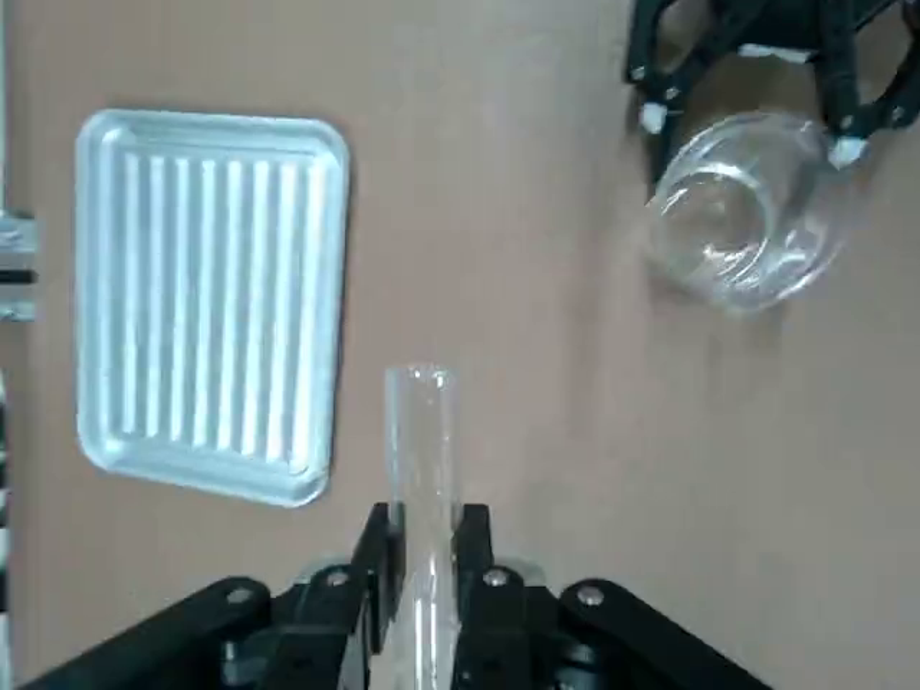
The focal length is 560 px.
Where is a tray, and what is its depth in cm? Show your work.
Location: (212, 214)
Opposite edges: (194, 487), (215, 115)
Span in pixels = √((215 - 194)² + (487 - 115)²) = 373 px
Physical span ≈ 25.9 cm
Depth = focal length × physical span / span in pixels = 560 × 25.9 / 373 = 38.9 cm
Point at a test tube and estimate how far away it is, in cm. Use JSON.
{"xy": [420, 391], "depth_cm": 13.8}
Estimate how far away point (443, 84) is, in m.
0.344
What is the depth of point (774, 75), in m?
0.311
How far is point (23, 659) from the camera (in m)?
0.467
